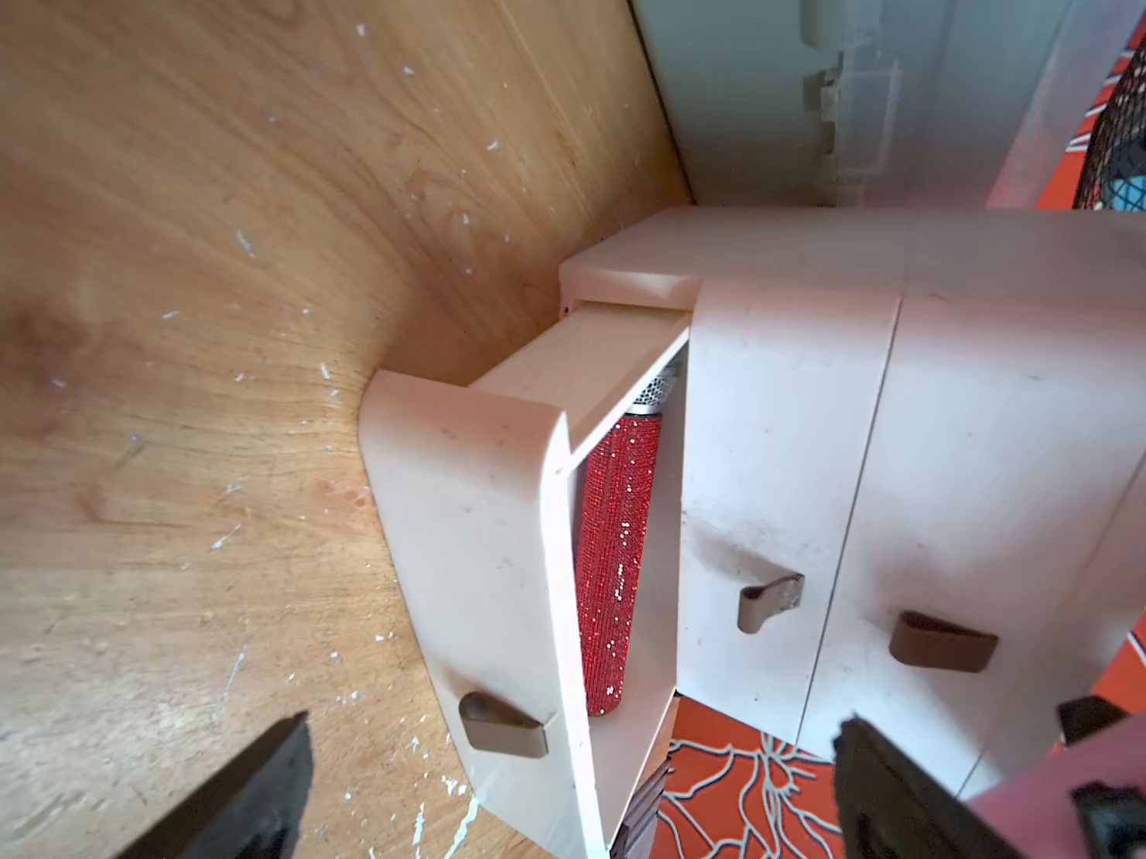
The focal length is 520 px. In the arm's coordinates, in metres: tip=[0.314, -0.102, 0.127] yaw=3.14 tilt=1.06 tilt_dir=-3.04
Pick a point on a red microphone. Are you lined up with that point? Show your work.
Red microphone: pixel (621, 460)
Where the gripper would land if it went straight down: (217, 566)
Offset right in the image ≈ 0.180 m
Offset up in the image ≈ -0.028 m (measured in the arm's xy plane; from this camera angle, the point appears above the landing spot)
Image right, in the arm's axes = (cos(yaw), sin(yaw)) = (cos(3.14), sin(3.14)) = (-1.000, 0.002)
Image up, in the arm's axes = (-sin(yaw), cos(yaw)) = (-0.002, -1.000)
Move = offset right × image right + offset up × image up = 0.180 × (-1.000, 0.002) + (-0.028) × (-0.002, -1.000) = (-0.180, 0.028) m
Target = tip + move = (0.314, -0.102) + (-0.180, 0.028) = (0.134, -0.074) m
Length of the move = √((-0.180)² + 0.028²) = 0.182 m
Lined up (within 0.02 m)? 0.182 ≥ 0.02, so no
